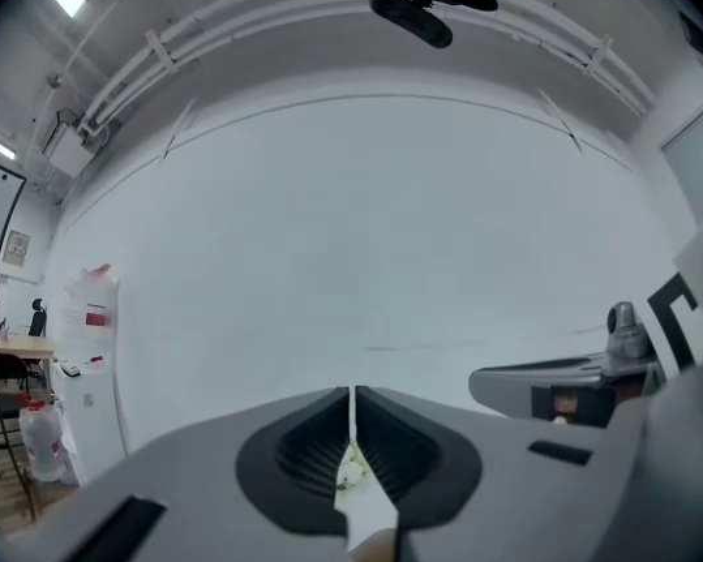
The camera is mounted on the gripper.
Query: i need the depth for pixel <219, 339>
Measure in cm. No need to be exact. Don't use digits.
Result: fifty-seven centimetres
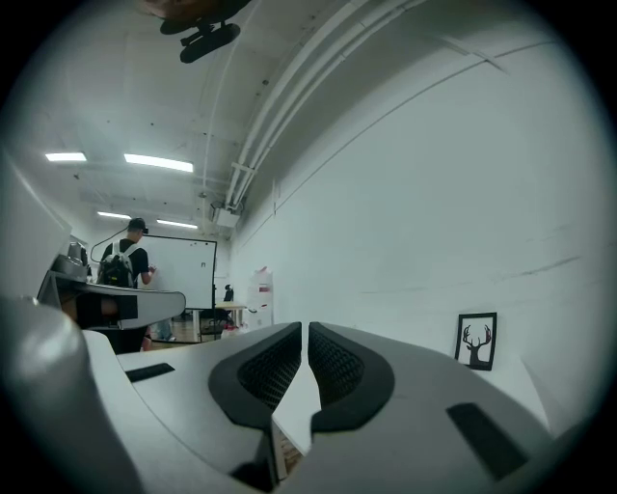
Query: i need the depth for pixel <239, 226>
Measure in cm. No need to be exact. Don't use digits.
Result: three hundred eighty-eight centimetres
